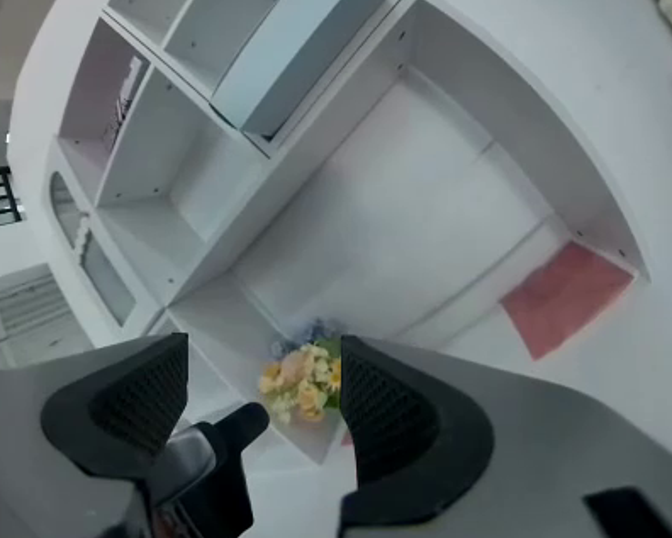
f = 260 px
Out of point <201, 95> and point <457, 340>, which is closer in?
=> point <201, 95>
Point <372, 75> further away than point <156, 408>?
=> yes
Which of point <479, 243> and point <51, 246> is at the front, depth-wise?
=> point <479, 243>
Depth to point <163, 175>, please. Give it in cm. Round it.
=> 60
Please estimate how far point <372, 75> lies from point <163, 175>. Give it in cm. Round it.
=> 63
What's the as-the-crow-flies distance from point <201, 95> to point <51, 246>? Give it in cm. Round it.
=> 196
